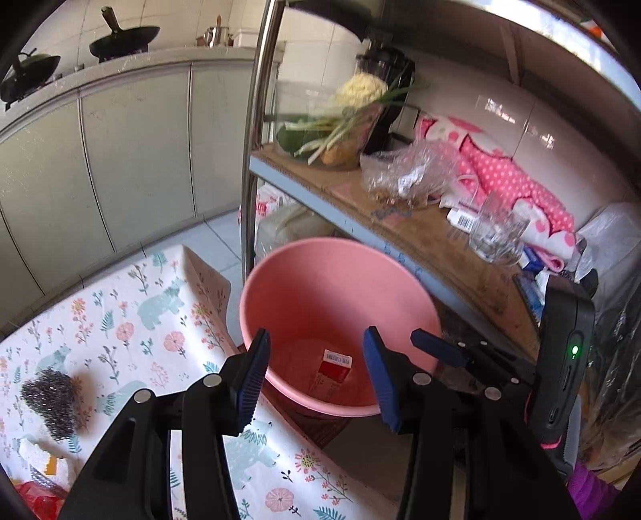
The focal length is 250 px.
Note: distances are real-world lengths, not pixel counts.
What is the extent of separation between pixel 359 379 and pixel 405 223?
253 mm

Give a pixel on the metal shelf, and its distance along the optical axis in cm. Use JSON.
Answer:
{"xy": [421, 236], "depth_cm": 32.7}

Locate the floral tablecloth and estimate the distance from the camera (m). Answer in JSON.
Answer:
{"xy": [132, 320], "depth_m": 0.199}

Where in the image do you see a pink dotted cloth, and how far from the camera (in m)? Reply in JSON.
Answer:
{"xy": [504, 176], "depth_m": 0.375}

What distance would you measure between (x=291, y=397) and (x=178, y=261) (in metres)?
0.194

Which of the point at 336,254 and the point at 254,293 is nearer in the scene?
the point at 254,293

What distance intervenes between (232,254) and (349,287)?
718 millimetres

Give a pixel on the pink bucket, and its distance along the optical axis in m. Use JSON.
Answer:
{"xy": [341, 291], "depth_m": 0.375}

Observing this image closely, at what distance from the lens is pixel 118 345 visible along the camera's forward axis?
17.7cm

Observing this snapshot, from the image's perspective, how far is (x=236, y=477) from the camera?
132mm

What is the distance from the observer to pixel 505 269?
32.3cm

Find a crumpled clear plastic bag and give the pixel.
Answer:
(405, 171)

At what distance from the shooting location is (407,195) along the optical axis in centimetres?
33.8

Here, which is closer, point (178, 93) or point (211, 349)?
point (211, 349)

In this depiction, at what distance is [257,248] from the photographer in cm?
59.9

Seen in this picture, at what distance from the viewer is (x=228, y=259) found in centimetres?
94.2

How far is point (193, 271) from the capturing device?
25.8 centimetres

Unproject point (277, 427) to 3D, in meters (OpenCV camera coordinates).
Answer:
(-0.032, 0.120, 0.162)

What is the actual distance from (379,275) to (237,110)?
34.12 inches

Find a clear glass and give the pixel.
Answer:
(497, 236)

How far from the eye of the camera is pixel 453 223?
37.7 centimetres

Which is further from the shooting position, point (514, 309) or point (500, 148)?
point (500, 148)

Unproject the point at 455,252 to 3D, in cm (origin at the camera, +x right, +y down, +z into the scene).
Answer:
(19.8, -2.9, 31.9)
